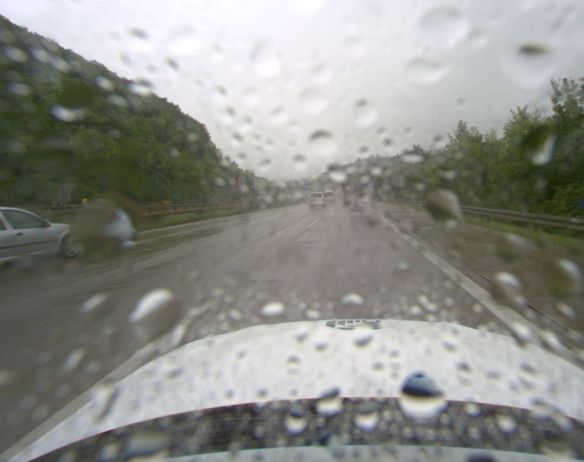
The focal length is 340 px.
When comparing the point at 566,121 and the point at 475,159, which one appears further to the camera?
the point at 475,159

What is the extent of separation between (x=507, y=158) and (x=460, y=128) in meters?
18.7

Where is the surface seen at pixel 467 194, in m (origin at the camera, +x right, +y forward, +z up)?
(15.22, 27.07, 2.98)

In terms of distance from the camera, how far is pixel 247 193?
40820mm

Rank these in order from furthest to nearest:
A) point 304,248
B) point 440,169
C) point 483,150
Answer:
point 440,169, point 483,150, point 304,248

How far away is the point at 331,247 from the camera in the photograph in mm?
9948

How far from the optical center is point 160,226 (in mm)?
20255

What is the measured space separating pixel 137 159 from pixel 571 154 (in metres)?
65.5

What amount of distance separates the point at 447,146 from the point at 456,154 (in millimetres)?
7061

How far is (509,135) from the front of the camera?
71.9 ft

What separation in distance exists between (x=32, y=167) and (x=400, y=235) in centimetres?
4838

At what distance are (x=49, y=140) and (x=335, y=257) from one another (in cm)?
5369

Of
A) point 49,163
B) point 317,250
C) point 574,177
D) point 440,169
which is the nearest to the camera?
point 317,250

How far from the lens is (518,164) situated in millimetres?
18443

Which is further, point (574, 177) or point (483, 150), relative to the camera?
point (483, 150)

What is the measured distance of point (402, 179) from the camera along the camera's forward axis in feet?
197

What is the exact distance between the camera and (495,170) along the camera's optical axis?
73.5ft

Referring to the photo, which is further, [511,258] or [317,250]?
[317,250]

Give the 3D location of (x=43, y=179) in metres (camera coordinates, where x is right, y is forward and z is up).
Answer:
(-28.46, 45.01, 6.31)

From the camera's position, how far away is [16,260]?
867cm

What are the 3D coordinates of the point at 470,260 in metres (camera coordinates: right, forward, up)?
(4.01, 7.13, -0.67)

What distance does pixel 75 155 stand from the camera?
2013 inches

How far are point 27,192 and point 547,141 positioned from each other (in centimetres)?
5006
